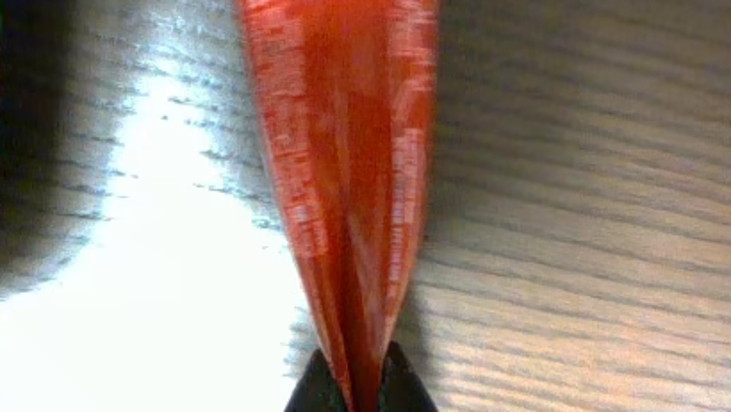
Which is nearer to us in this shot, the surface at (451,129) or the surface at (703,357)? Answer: That would be the surface at (451,129).
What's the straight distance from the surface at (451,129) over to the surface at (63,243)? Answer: Somewhere around 7.2cm.
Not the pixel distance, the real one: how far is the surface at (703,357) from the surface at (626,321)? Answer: That's roughly 2.2cm.
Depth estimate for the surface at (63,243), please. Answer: It's about 10.3cm away.
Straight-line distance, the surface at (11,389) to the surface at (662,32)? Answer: My estimate is 13.9cm.
